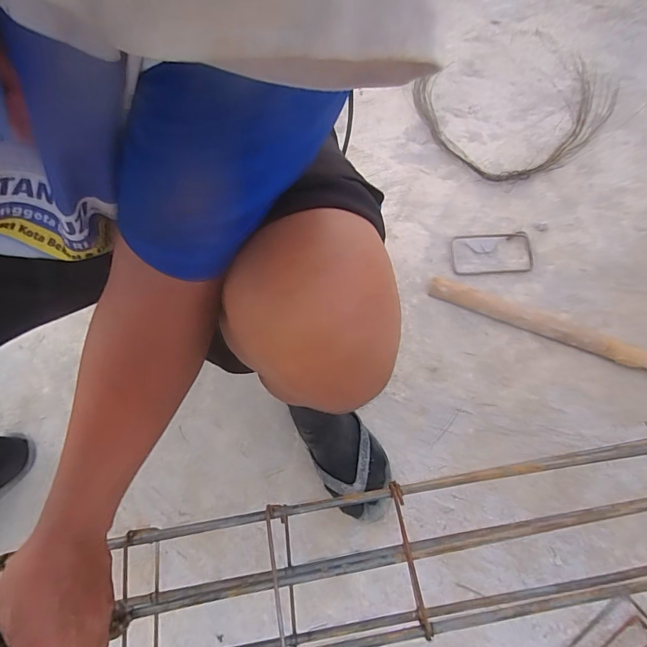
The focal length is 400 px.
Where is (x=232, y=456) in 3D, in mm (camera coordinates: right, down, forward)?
(-155, 228, 687)

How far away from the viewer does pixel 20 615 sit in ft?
0.968

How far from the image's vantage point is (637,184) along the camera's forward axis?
0.910 m

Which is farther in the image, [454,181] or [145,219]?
[454,181]

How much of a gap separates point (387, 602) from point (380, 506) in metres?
0.130

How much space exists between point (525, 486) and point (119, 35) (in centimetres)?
75.5

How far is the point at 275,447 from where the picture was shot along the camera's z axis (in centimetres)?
69.7

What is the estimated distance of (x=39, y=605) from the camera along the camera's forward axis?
29.5 cm

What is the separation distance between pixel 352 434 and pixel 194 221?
0.486 m

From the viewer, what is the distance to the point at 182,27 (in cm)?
10.8

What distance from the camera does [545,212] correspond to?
882mm

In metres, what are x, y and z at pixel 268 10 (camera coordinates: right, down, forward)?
(-0.014, -0.078, 0.101)

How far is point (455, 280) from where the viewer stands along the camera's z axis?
82.7 centimetres

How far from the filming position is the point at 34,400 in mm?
775

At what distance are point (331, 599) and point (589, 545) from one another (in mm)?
410

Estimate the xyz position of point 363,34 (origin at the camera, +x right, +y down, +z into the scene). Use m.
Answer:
(0.010, -0.070, 0.098)

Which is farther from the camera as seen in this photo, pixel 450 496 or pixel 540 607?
pixel 450 496

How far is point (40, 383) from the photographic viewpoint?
79.1 cm

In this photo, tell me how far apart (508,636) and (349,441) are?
0.352 m

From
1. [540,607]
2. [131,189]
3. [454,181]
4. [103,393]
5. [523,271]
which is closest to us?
[131,189]

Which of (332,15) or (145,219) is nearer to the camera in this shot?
(332,15)

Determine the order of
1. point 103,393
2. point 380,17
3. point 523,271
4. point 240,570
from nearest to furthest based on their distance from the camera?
point 380,17, point 103,393, point 240,570, point 523,271

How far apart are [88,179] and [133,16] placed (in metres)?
0.150
